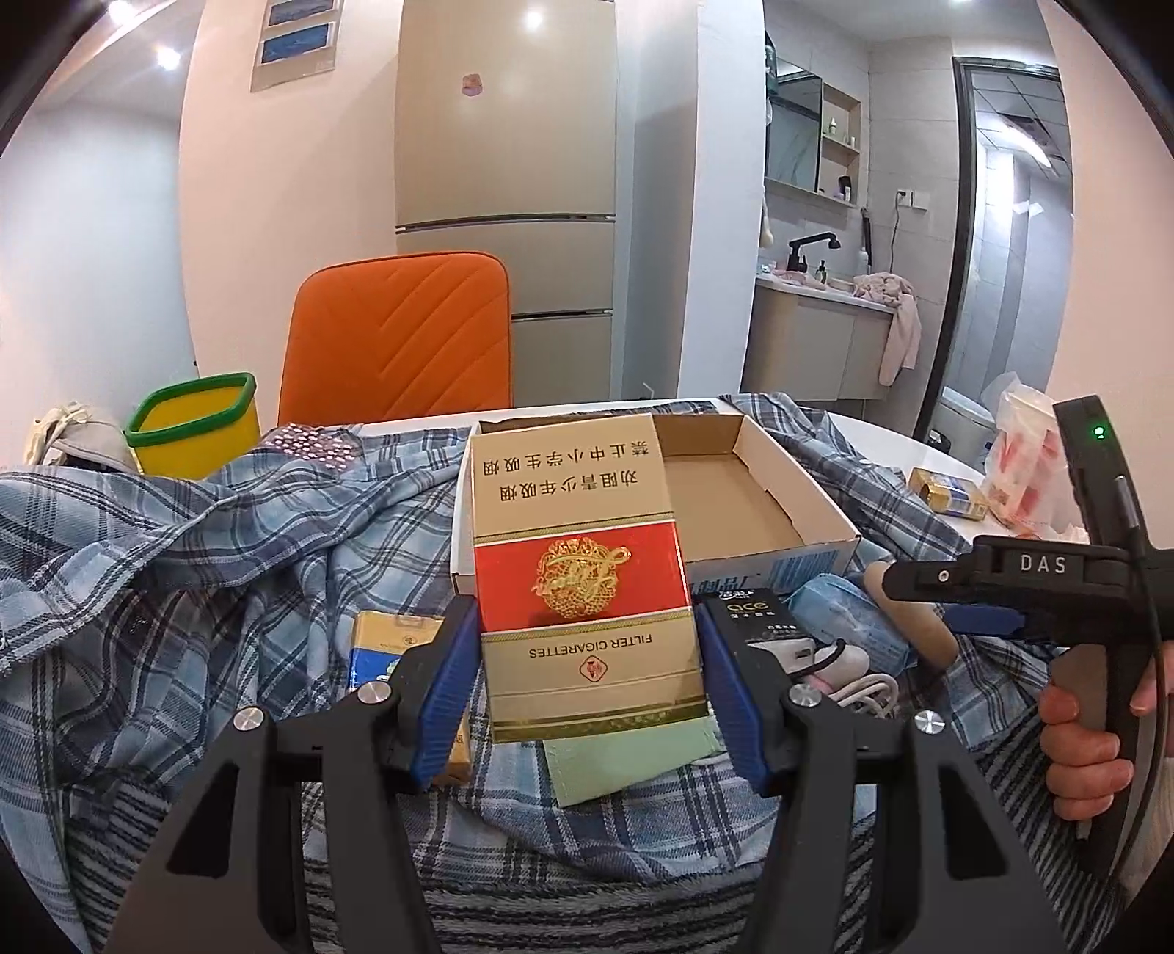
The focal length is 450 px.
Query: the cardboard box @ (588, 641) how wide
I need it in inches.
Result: 2.1 in
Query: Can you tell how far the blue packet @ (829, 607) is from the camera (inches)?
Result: 8.1 in
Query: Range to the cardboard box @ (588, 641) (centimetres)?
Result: 11.0 cm
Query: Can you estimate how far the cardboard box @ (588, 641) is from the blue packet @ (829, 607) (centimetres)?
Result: 16.2 cm
